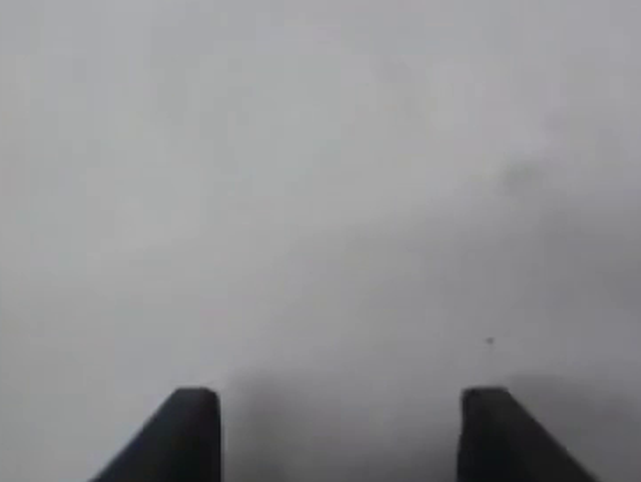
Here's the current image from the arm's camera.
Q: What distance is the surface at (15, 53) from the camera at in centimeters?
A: 16.3 cm
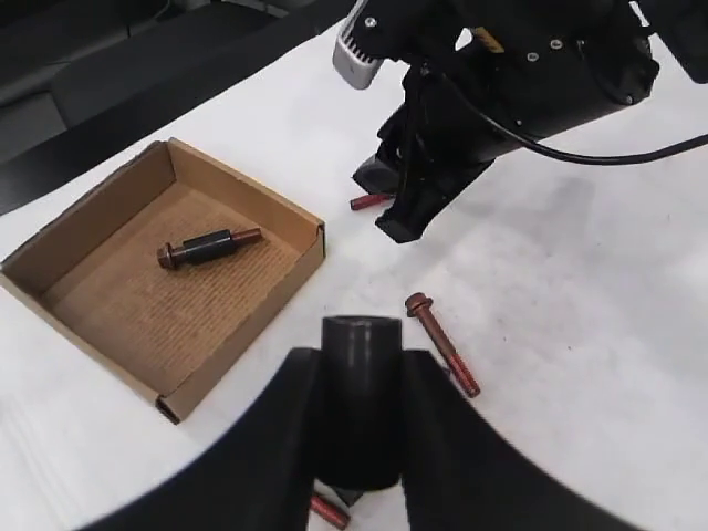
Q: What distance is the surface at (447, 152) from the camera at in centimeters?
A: 30.0 cm
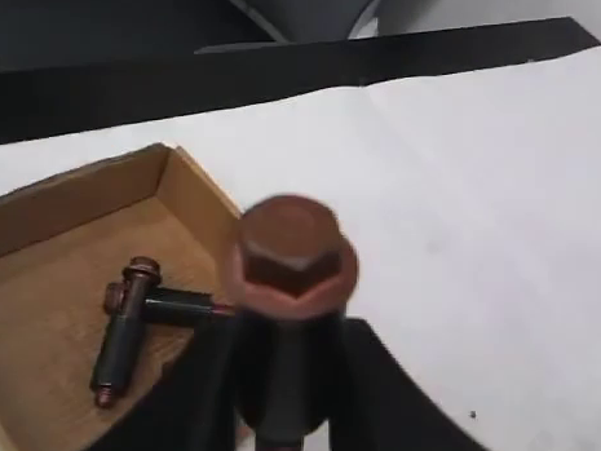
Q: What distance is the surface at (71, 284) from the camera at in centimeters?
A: 33.5 cm
